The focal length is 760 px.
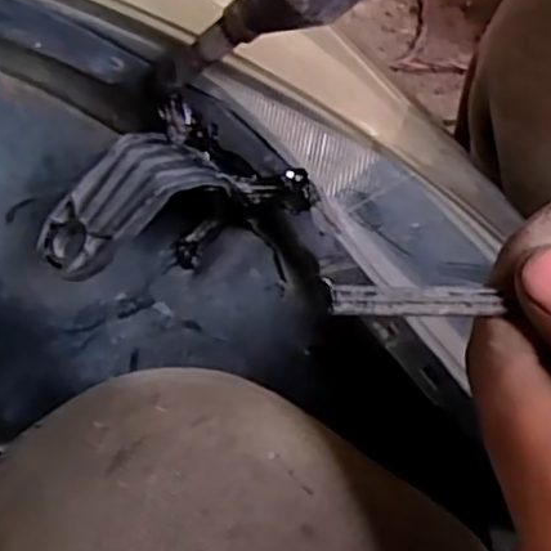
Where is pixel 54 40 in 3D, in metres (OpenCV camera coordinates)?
(-0.073, -0.078, 0.252)

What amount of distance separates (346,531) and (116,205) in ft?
0.357

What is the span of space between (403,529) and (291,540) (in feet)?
0.141

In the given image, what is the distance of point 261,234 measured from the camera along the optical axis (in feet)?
0.830

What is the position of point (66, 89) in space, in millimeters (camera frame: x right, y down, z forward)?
(-72, -64, 261)

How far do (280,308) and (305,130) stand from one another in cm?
5.9

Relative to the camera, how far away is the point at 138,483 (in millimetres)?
187

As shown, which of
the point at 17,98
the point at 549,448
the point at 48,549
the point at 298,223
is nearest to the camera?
the point at 549,448

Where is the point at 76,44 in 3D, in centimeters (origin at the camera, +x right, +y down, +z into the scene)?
(-6.6, -7.6, 25.2)

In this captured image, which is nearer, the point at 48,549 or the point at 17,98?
the point at 48,549

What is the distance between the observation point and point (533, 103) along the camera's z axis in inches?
10.55

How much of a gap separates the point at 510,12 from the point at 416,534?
0.615 ft

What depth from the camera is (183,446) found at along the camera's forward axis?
0.193 m

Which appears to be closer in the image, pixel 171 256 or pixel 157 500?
pixel 157 500

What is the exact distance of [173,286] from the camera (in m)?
0.258

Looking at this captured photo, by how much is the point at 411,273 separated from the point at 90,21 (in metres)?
0.136

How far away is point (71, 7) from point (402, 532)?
0.642ft

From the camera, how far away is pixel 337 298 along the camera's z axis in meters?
0.169

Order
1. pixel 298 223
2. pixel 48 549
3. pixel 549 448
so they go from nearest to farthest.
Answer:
1. pixel 549 448
2. pixel 48 549
3. pixel 298 223

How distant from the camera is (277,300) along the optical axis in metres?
0.251

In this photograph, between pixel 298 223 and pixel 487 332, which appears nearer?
pixel 487 332

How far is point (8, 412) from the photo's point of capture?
0.276 metres

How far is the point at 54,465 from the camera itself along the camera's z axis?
0.653 ft
